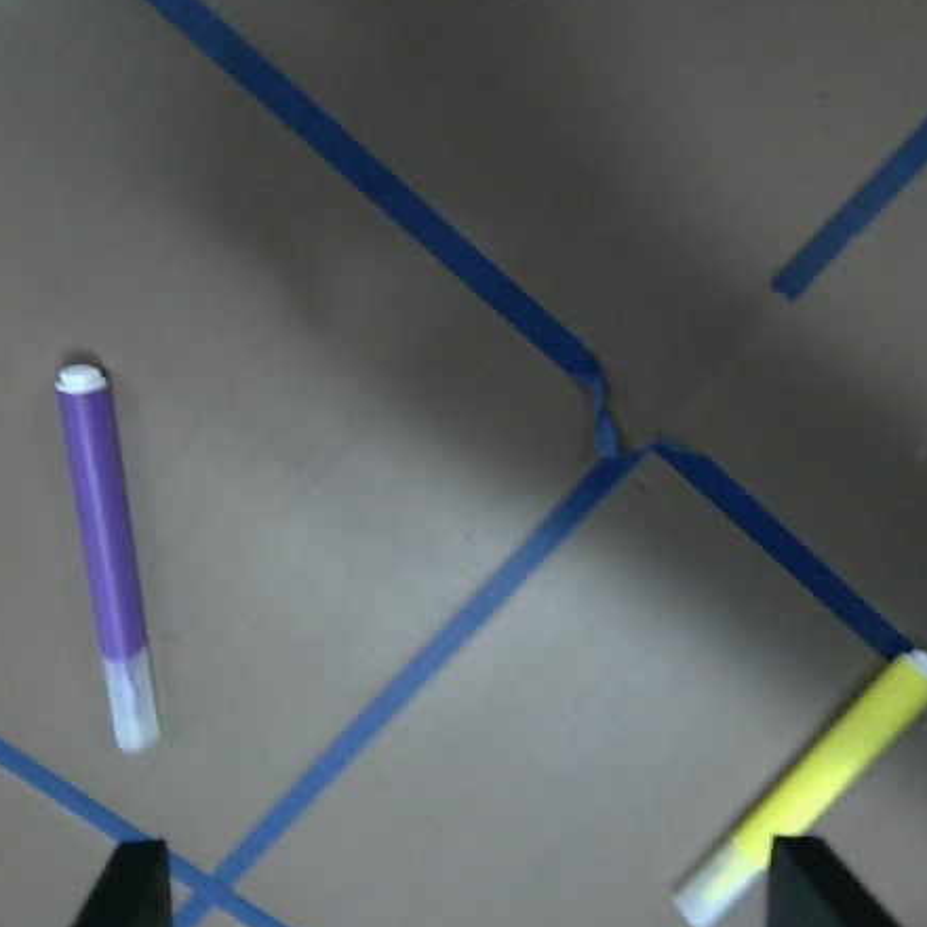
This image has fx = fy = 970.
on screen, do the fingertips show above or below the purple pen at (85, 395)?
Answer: below
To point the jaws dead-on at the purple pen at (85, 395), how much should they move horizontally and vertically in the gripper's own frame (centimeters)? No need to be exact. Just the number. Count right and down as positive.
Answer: (-11, -7)
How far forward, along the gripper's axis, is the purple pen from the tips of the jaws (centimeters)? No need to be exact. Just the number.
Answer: 15
